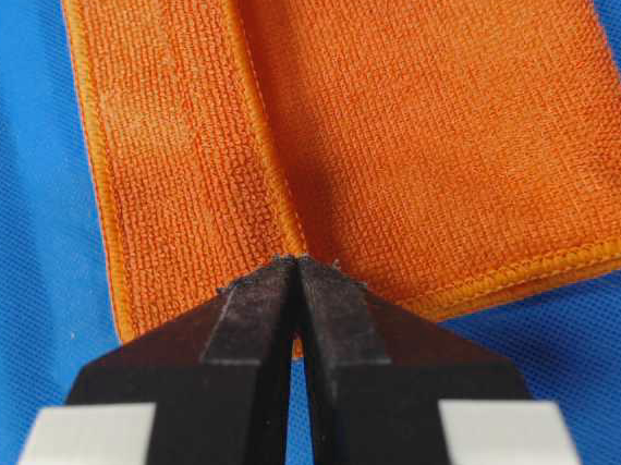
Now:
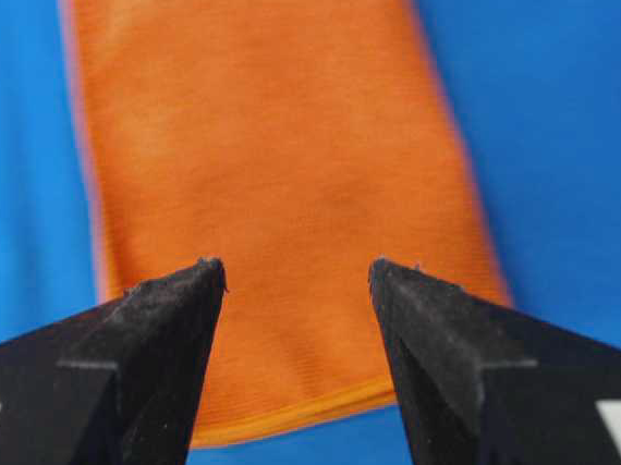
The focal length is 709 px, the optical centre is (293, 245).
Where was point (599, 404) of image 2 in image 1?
on the gripper
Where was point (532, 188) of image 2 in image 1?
out of view
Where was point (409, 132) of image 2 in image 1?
out of view
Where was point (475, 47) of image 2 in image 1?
out of view
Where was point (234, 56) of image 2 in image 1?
out of view
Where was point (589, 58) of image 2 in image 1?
out of view
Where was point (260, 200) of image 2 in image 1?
[299, 39]
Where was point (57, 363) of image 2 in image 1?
on the gripper
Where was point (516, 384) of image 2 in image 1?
on the gripper
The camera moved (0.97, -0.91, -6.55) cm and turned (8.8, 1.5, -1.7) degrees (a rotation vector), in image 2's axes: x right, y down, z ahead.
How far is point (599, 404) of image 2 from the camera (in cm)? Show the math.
Same point in image 1: it moves with the camera, so can't triangulate
Estimated depth ≈ 7.9 cm
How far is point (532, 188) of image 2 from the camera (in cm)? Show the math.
Same point in image 1: out of view, so can't triangulate
Estimated depth ≈ 25.5 cm
